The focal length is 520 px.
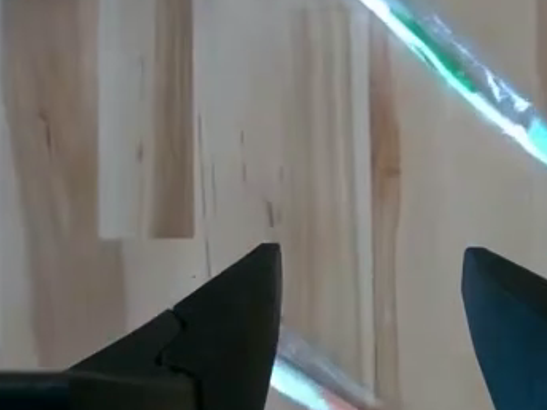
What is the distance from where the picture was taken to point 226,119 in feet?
0.83

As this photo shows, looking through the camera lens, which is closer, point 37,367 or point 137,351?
point 137,351

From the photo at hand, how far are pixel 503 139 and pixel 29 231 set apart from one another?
238 mm

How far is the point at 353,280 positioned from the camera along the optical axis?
0.26m

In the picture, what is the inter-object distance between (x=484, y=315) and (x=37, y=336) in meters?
0.22

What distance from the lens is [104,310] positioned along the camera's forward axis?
25.2cm

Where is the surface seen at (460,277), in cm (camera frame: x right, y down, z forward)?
(9.7, 3.8, 26.0)

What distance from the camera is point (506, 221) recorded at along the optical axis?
26.1 centimetres

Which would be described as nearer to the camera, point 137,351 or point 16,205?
point 137,351

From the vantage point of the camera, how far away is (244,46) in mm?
254

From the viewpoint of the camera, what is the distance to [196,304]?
0.08 meters

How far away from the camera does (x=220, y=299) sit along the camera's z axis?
0.266 feet

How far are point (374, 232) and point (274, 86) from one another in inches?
3.49

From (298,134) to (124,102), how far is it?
8.4 cm

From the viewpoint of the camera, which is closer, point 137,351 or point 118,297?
point 137,351

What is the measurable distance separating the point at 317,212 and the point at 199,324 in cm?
18.7

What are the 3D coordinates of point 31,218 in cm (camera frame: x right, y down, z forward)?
(-11.1, 0.6, 25.0)

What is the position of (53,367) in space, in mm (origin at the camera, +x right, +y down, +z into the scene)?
(-101, 75, 252)

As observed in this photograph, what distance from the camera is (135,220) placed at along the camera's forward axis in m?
0.25

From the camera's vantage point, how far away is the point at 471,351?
26.0 centimetres

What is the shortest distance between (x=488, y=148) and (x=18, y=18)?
9.41 inches
